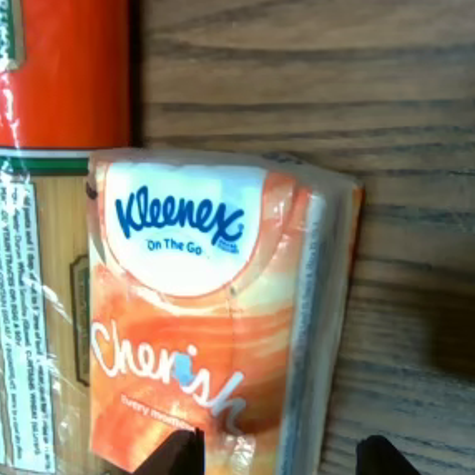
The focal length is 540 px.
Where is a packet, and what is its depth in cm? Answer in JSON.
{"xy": [225, 230], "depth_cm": 9.3}
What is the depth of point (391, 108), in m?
0.10
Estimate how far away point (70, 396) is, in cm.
13.3
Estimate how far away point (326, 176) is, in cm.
10.2
